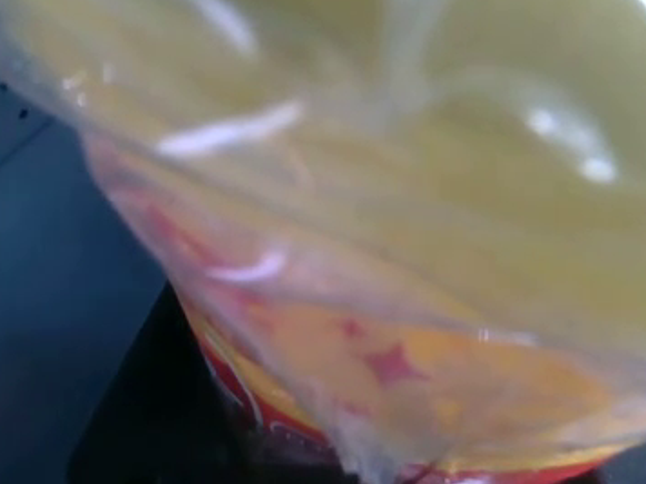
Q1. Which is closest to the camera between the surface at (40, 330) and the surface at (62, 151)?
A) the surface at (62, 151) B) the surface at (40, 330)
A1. B)

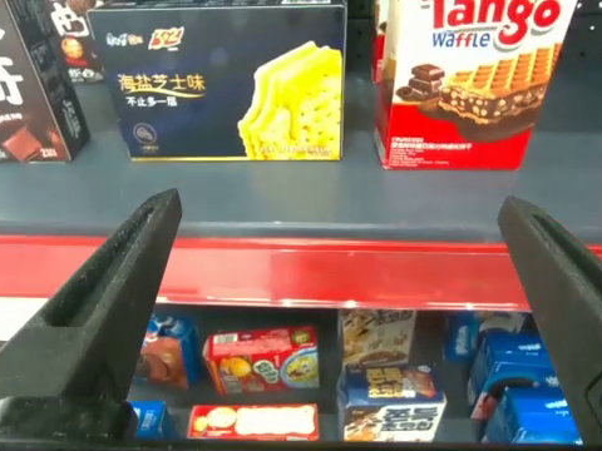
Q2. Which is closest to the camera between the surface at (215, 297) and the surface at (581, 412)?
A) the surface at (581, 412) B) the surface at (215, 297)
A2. A)

